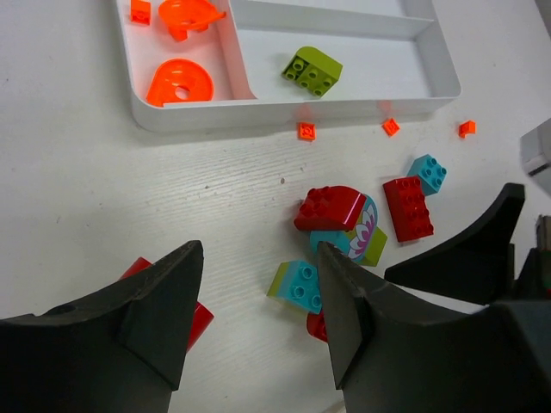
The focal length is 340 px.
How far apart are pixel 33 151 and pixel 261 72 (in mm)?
200

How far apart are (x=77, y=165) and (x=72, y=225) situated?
0.045 meters

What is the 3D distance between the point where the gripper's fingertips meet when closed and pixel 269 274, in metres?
0.142

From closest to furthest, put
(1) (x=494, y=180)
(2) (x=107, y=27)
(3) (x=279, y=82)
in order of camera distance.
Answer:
(2) (x=107, y=27) → (3) (x=279, y=82) → (1) (x=494, y=180)

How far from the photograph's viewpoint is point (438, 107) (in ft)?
1.297

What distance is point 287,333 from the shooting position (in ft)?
0.925

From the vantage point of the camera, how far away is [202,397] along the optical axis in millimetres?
247

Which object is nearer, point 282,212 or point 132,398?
point 132,398

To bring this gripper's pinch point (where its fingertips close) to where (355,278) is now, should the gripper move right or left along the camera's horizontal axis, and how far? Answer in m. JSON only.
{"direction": "right", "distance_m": 0.029}

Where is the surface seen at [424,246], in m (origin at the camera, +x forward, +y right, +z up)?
(0.358, 0.157, -0.038)

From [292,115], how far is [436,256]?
0.559ft

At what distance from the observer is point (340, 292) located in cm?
10.0

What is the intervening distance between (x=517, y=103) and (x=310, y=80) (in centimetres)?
35.6

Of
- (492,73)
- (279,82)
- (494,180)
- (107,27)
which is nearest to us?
(107,27)

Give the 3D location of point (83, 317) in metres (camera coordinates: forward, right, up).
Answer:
(0.064, -0.037, -0.020)

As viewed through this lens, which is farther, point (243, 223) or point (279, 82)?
point (279, 82)

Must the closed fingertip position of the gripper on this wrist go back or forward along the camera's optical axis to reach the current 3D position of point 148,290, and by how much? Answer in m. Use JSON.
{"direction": "back", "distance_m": 0.062}

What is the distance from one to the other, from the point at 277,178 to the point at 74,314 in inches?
9.80

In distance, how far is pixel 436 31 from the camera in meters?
0.394

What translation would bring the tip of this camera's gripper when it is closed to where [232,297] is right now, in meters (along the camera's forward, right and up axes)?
(0.121, -0.031, -0.053)

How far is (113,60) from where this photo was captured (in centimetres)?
27.2

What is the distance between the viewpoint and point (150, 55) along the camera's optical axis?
28.3 cm

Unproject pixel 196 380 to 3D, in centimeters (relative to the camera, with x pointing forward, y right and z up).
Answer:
(24.8, -6.0, -12.6)

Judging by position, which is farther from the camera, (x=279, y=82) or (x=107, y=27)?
(x=279, y=82)

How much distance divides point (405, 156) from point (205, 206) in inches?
9.16

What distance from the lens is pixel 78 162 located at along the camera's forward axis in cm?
24.8

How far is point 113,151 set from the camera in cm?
25.8
